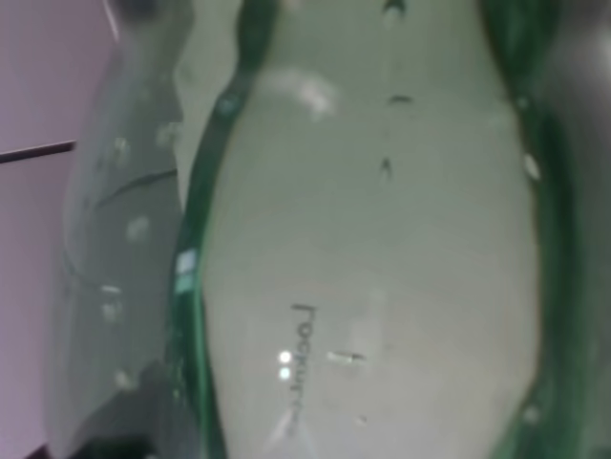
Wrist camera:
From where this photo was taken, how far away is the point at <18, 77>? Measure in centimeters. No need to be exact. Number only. 40
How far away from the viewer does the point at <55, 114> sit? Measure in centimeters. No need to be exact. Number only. 41
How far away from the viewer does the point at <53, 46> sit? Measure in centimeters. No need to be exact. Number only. 40
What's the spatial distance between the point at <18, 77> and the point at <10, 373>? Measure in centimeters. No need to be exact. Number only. 20
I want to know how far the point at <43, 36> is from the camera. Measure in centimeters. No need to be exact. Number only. 40
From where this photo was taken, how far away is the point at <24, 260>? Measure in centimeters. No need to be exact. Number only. 40
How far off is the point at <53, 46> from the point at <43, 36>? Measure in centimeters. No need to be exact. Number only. 1
